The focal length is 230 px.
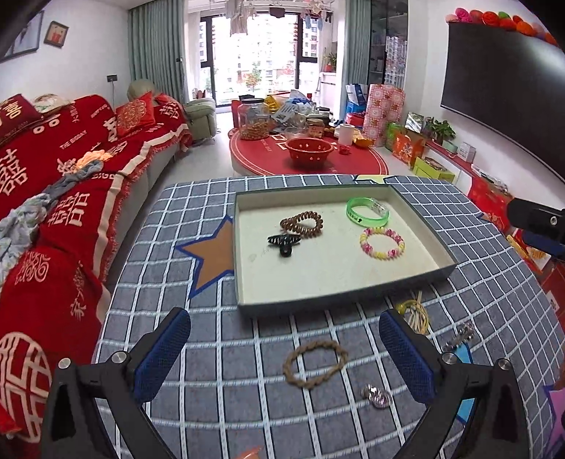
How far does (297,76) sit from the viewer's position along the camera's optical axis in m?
3.84

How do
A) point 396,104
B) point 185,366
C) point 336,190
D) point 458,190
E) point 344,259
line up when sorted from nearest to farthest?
point 185,366 → point 344,259 → point 336,190 → point 458,190 → point 396,104

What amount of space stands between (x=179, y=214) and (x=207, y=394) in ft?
1.00

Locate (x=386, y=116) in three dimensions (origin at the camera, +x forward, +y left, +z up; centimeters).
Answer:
(216.5, -117.9, 131.7)

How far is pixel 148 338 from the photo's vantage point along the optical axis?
68 millimetres

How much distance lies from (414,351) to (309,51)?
5.05 metres

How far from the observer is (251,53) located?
11.036 ft

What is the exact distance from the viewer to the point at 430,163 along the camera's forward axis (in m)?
1.69

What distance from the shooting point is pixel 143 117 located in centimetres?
150.9

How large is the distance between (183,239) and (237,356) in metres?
0.20

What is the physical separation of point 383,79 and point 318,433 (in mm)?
3304

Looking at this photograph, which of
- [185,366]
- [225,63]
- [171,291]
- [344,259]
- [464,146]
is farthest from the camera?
[225,63]

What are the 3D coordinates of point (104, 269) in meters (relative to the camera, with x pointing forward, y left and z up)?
(0.685, 0.713, -0.143)

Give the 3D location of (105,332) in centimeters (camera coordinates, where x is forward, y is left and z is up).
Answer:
(19.0, 21.6, -12.0)

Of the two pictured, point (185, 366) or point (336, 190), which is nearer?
point (185, 366)

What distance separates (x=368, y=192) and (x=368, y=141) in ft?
2.42

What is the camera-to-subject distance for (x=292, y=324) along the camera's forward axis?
8.64 inches

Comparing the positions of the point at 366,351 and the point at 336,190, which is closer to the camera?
the point at 366,351

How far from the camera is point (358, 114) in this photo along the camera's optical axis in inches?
98.63

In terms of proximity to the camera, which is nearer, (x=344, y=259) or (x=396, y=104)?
(x=344, y=259)

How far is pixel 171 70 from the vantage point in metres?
2.24

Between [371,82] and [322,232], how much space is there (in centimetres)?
336.2

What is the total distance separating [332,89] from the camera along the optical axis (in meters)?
3.35
